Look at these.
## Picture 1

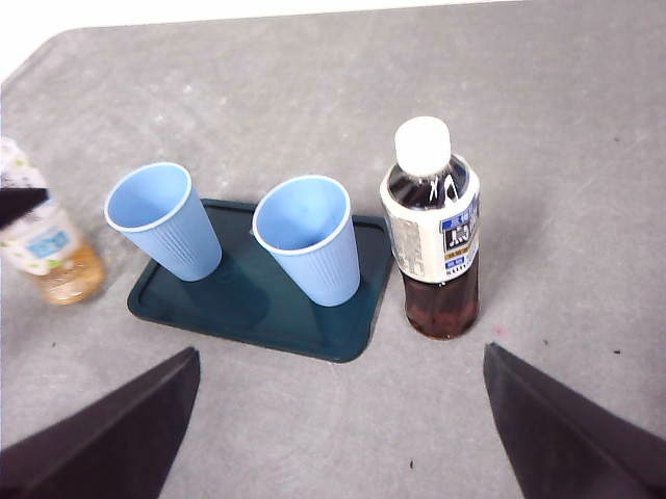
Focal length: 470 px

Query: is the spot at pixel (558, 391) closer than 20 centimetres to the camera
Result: Yes.
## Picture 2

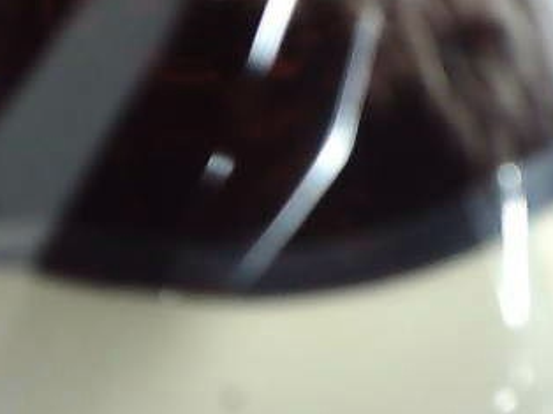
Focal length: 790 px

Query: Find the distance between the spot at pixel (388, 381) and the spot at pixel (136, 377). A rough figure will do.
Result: Just about 13 centimetres.
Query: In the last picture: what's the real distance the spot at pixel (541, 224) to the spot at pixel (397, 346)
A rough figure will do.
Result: Around 9 centimetres.
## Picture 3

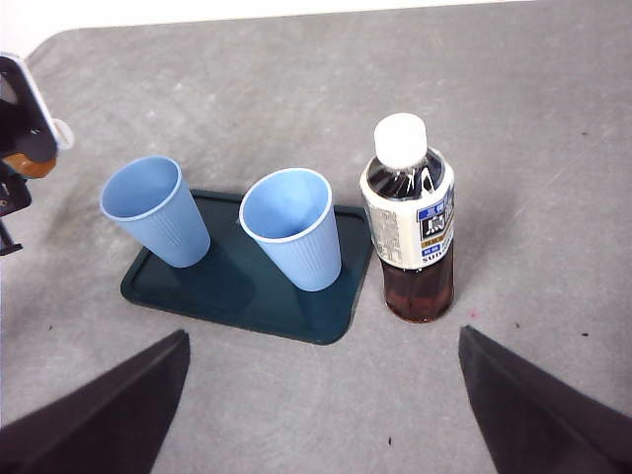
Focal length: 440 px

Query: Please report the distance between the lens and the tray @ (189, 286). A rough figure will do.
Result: About 48 centimetres from the camera.
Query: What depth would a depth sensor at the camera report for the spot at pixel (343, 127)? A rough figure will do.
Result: It's 59 centimetres away.
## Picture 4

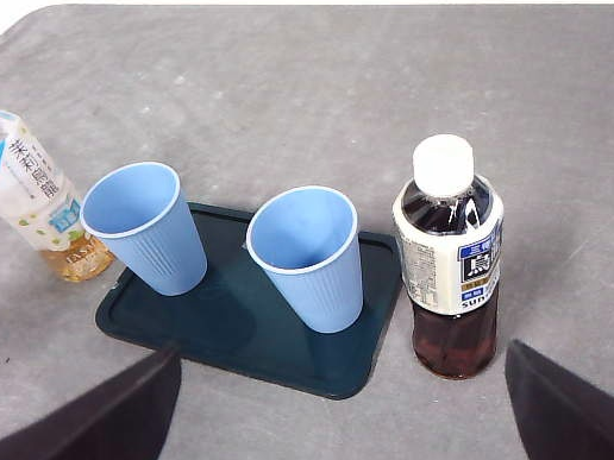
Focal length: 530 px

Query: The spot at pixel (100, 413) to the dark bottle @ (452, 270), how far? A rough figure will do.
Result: Best guess: 24 centimetres.
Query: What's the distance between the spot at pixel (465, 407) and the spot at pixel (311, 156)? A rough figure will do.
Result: 32 centimetres or so.
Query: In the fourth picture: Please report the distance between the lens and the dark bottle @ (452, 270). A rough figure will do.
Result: Its depth is about 30 centimetres.
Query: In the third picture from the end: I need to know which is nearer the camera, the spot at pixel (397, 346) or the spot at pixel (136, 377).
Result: It's the spot at pixel (136, 377).
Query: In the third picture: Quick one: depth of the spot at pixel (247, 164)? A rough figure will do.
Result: Around 58 centimetres.
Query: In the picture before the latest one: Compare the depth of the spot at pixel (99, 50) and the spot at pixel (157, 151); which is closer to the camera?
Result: The spot at pixel (157, 151), it seems.
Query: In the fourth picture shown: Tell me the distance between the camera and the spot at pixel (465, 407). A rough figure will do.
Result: Approximately 39 centimetres.
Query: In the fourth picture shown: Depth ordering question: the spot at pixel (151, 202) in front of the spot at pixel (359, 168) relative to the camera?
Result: Yes.
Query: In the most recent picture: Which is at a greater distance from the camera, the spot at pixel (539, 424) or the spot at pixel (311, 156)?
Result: That would be the spot at pixel (311, 156).
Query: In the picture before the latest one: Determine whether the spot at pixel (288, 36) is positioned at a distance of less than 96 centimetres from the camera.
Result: Yes.
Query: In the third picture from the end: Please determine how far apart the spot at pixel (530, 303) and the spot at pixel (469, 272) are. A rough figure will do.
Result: roughly 2 centimetres
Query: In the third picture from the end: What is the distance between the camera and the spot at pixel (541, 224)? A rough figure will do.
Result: Roughly 31 centimetres.
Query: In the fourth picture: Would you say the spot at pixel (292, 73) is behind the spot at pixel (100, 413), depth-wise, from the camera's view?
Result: Yes.
